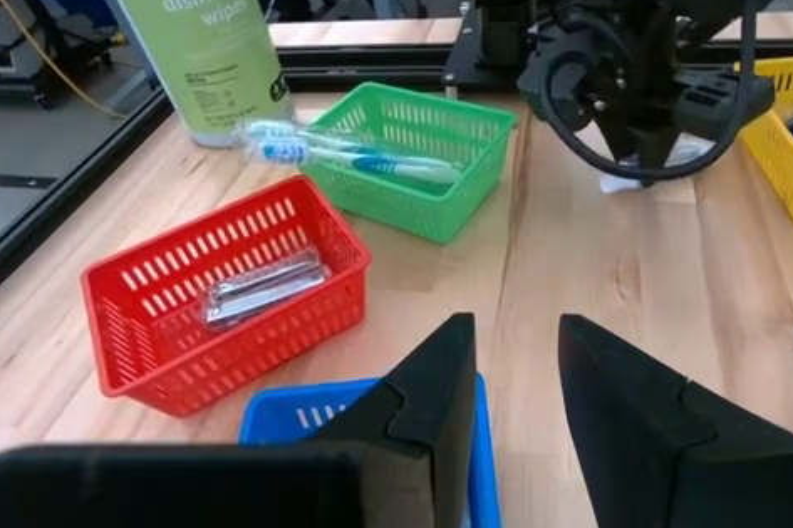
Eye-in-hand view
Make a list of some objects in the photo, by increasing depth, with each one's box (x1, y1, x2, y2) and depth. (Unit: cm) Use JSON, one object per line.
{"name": "red plastic basket", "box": [82, 176, 371, 416], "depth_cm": 35.2}
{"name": "wrapped silver nail clipper", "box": [203, 250, 330, 329], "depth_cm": 35.9}
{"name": "wrapped toothbrush", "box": [233, 119, 463, 184], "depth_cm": 38.0}
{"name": "green plastic basket", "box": [303, 84, 515, 243], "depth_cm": 44.3}

